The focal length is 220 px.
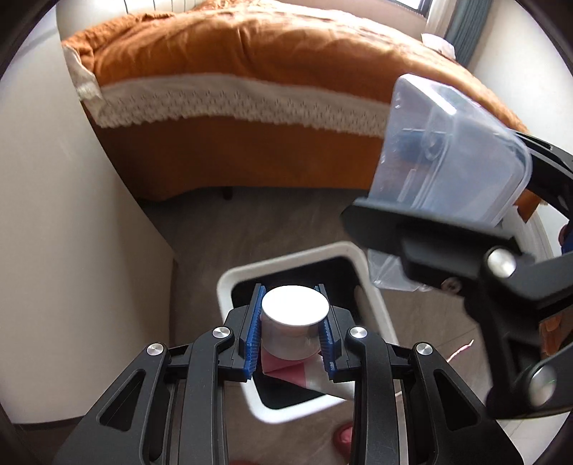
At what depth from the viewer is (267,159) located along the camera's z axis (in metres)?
0.471

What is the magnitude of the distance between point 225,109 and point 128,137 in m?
0.212

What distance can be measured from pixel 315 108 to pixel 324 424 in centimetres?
72.4

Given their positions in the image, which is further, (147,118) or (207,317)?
(207,317)

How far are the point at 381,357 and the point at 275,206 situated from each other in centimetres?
64.8

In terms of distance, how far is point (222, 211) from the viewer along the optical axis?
26.15 inches

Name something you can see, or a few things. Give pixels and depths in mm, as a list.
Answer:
- white-rimmed bin (372,304): 280 mm
- white-capped tube (294,322): 87 mm

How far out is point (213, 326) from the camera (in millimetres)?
511

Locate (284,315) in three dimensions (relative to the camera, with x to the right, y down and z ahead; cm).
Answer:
(-0.1, 3.2, 9.0)

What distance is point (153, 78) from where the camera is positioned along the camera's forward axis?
0.240 metres

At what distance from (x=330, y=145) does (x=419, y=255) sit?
439 mm

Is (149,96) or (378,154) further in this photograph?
(378,154)

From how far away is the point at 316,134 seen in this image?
1.332 feet

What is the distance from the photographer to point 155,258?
1.284 ft

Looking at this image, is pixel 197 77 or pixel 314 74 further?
pixel 314 74

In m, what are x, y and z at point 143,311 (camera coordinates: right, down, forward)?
(-0.254, 0.128, 0.314)

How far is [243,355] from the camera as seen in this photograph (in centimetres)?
7.1

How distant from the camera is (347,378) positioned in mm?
66
